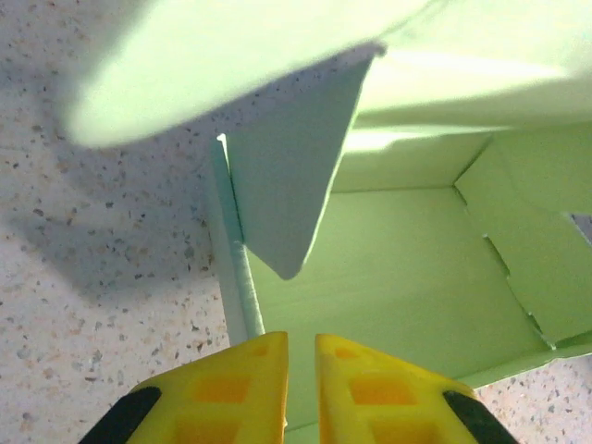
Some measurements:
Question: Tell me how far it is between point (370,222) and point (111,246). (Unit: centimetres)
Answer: 12.1 cm.

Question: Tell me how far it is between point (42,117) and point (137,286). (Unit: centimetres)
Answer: 8.6 cm.

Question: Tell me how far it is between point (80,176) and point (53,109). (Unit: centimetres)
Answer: 3.4 cm.

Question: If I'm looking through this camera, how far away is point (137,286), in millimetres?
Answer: 145 mm.

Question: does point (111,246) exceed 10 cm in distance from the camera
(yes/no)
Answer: Yes.

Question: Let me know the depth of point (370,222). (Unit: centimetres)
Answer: 18.6 cm.

